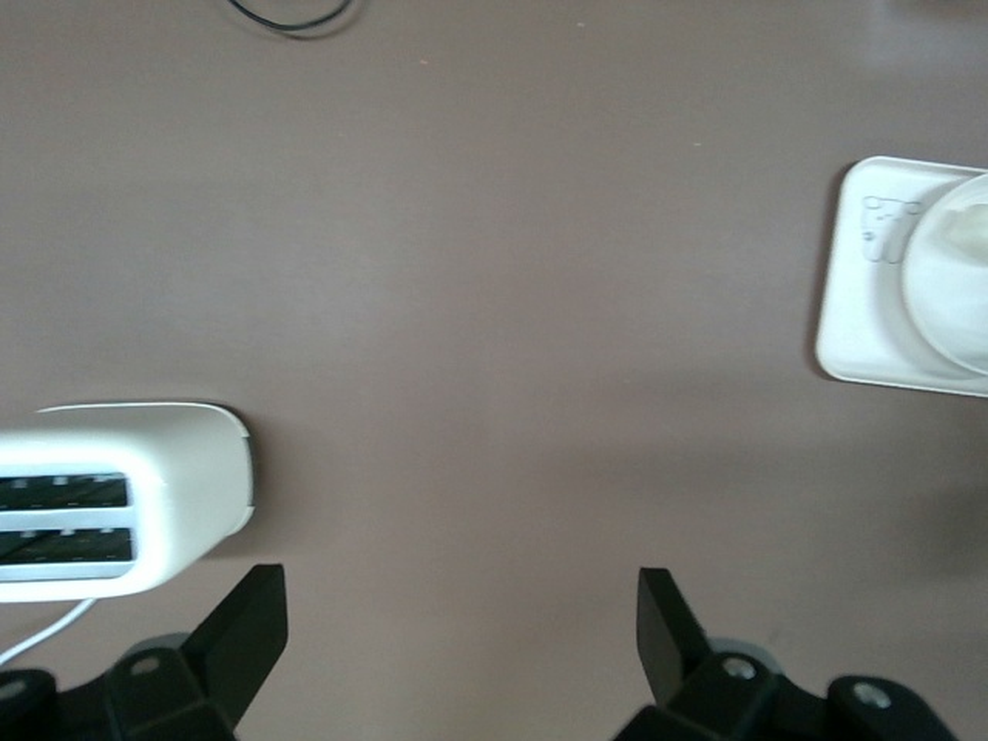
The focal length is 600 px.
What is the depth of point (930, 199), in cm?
59.3
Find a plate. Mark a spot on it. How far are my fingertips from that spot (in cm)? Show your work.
Where the fingertips would meet: at (461, 603), depth ≈ 16.4 cm
Plate: at (945, 278), depth ≈ 59.9 cm
Forward = object depth − fingertip depth = 59.9 − 16.4 = 43.5 cm
Right of the fingertips ≈ 46.2 cm
Down from the fingertips ≈ -16.2 cm
Distance = √(forward² + right² + down²) = √(43.5² + 46.2² + (-16.2)²) = 65.5 cm
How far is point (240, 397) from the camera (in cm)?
59.2
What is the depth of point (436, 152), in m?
0.58
